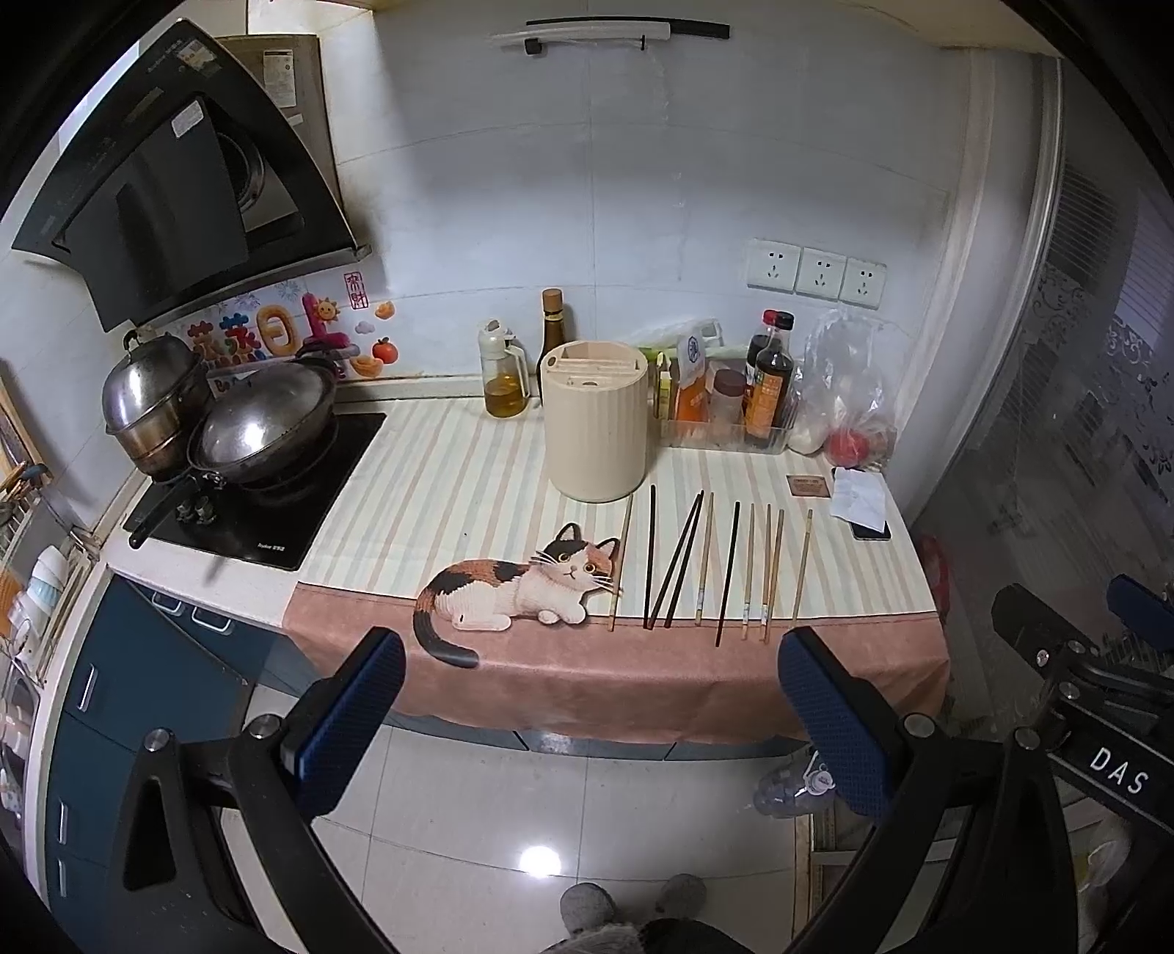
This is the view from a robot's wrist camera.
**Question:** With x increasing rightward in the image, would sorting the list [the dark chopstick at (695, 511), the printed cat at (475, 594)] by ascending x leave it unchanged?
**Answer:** No

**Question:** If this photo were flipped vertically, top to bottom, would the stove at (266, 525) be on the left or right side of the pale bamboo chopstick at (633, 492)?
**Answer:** Left

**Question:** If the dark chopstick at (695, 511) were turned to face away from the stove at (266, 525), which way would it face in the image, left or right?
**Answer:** Right

